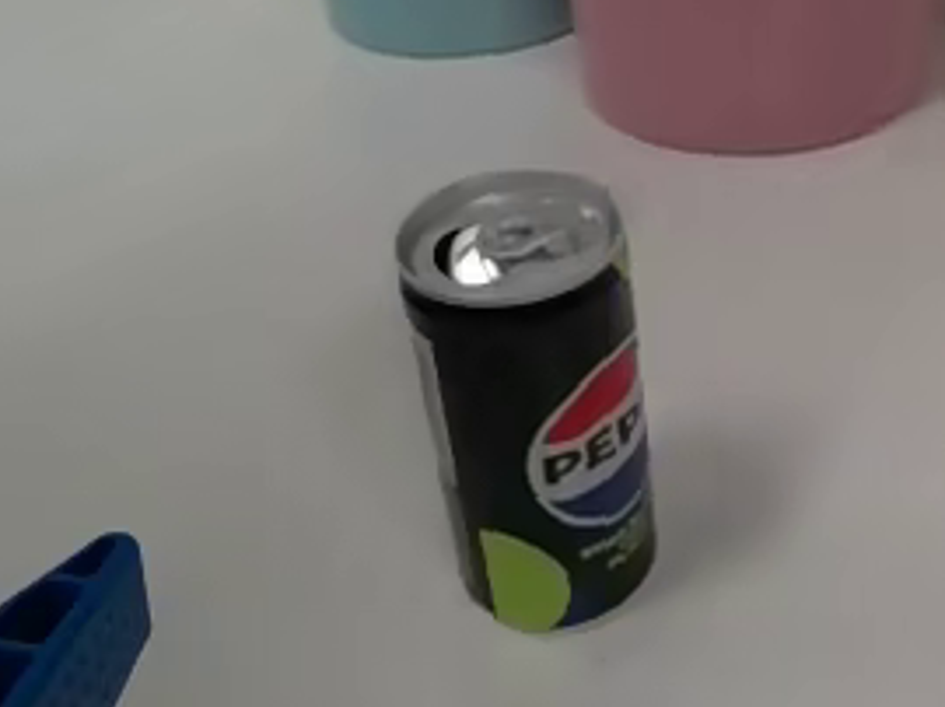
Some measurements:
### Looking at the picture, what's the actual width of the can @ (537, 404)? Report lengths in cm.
5.0 centimeters

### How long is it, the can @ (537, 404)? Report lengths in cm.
11.2 centimeters

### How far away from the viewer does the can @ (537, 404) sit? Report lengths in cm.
30.3 centimeters

